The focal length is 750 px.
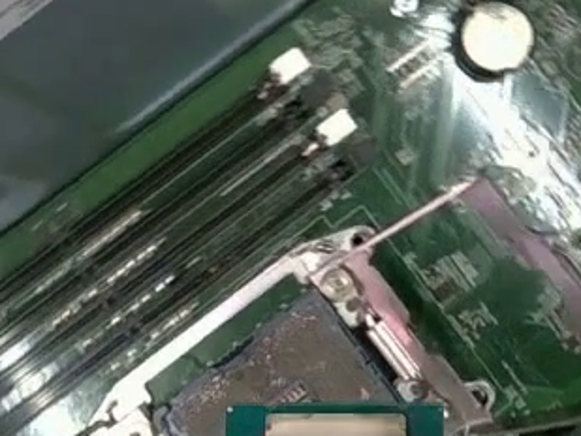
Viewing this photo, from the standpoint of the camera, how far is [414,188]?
21.6cm

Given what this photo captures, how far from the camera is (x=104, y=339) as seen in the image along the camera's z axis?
210mm

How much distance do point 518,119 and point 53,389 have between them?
0.15 meters

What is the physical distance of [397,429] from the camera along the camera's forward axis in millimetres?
154

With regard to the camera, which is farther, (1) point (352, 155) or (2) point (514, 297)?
(2) point (514, 297)

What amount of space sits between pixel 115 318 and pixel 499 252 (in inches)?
4.39

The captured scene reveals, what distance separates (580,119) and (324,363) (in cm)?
10.3

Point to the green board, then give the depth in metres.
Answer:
(486, 312), 0.216 metres

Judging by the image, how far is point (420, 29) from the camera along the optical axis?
0.22 meters

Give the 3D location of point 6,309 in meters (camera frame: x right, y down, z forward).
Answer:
(-0.080, 0.026, 0.211)

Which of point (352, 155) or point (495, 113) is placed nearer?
point (352, 155)

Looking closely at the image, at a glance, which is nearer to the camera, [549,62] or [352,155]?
[352,155]

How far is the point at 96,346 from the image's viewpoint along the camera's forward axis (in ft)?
0.69

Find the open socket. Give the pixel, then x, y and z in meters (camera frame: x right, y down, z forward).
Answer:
(290, 374), at (0.000, 0.044, 0.210)

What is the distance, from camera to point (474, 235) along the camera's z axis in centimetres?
21.6

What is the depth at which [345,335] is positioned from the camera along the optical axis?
0.21m

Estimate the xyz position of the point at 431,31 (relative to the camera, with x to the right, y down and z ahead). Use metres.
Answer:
(0.041, -0.055, 0.216)

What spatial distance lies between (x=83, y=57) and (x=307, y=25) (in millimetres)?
92

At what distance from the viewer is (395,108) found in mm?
216
